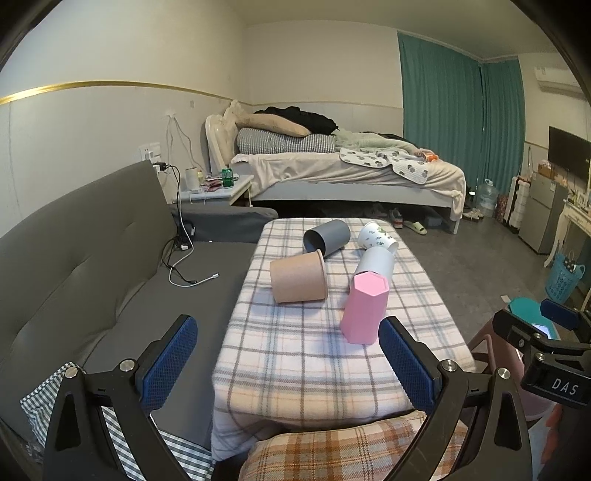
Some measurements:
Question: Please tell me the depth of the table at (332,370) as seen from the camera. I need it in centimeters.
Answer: 27.4 cm

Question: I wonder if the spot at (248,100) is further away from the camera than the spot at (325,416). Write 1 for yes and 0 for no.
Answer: 1

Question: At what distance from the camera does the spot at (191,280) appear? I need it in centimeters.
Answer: 78.6 cm

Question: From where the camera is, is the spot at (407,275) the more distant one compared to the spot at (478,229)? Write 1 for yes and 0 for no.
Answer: 0

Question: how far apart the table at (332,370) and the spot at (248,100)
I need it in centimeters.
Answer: 311.6 cm

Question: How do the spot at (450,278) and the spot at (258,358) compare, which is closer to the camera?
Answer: the spot at (258,358)

